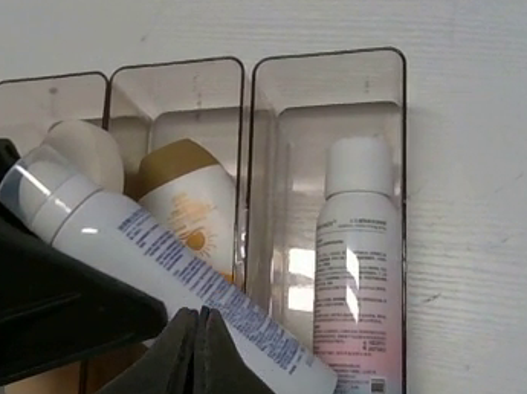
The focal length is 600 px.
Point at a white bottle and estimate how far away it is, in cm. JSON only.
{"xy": [100, 228], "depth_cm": 24.4}
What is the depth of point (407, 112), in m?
0.35
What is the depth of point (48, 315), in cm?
23.3
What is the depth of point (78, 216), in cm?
24.6
